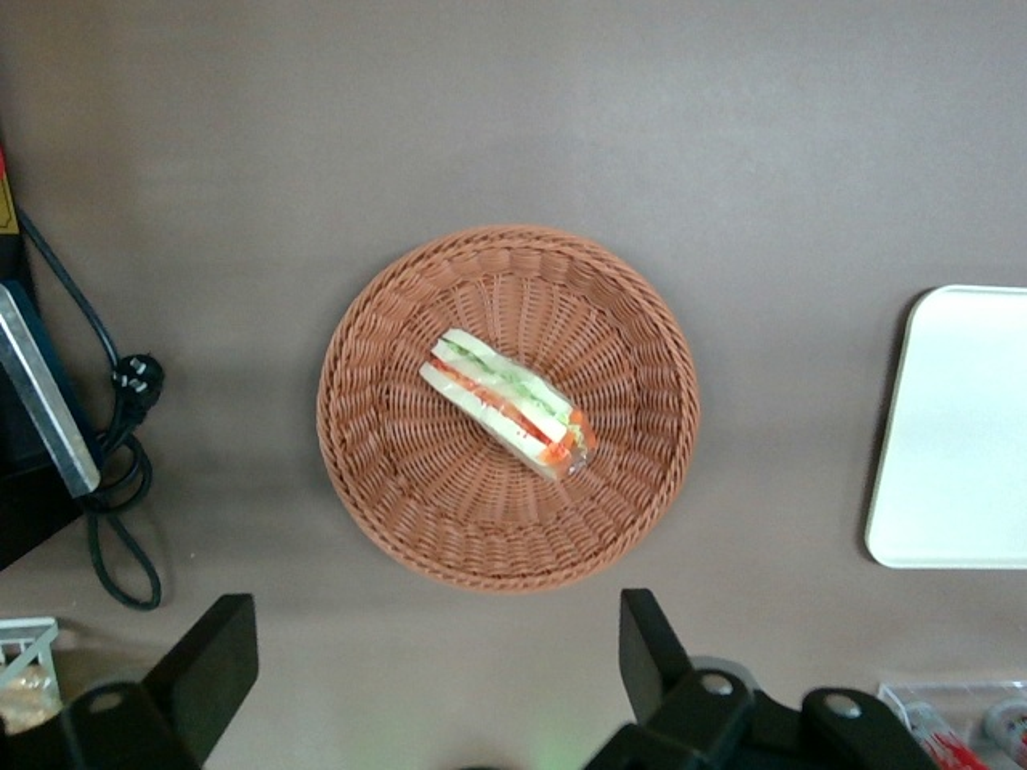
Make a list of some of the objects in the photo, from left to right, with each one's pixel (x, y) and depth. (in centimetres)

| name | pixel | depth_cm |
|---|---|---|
| black power cord | [137, 379] | 48.0 |
| brown wicker basket | [414, 474] | 52.8 |
| wrapped sandwich | [533, 419] | 41.5 |
| white tray | [950, 491] | 57.7 |
| clear plastic container | [965, 706] | 63.5 |

